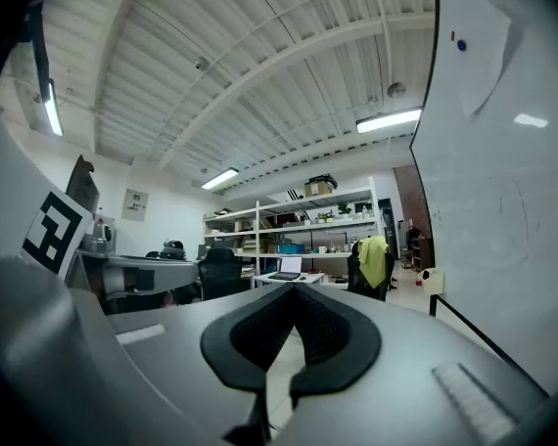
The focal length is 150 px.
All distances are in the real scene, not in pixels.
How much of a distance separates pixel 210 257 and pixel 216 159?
7.112ft

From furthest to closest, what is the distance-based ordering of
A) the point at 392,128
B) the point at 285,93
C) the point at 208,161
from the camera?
1. the point at 208,161
2. the point at 392,128
3. the point at 285,93

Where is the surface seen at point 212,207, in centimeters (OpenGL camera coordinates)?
(-193.8, 42.2, -416.2)

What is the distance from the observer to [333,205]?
2577 millimetres

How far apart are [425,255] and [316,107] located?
4.65 metres

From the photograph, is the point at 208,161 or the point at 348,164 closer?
the point at 348,164

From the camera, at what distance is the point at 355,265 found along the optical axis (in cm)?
136.5

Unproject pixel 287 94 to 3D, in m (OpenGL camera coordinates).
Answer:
(0.068, 1.560, -1.417)

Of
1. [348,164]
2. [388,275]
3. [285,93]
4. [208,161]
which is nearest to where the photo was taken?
[388,275]

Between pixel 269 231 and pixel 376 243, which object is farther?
pixel 269 231

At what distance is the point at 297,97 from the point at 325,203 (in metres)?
1.68

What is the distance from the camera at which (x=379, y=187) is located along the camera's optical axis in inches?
234.92

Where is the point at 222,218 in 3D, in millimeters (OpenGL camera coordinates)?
(-1315, 92, -3371)

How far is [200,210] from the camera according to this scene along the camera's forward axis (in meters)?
3.85

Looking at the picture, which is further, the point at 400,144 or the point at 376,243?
the point at 400,144

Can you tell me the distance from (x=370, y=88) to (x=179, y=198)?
436.6 centimetres

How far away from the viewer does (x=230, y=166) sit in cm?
318.3

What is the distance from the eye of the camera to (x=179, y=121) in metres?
1.71

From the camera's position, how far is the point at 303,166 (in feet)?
9.82

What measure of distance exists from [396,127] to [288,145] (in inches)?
74.84

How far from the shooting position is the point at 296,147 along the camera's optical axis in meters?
2.51

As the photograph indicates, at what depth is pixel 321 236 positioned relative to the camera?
12.313ft

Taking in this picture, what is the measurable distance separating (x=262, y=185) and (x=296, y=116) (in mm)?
2002
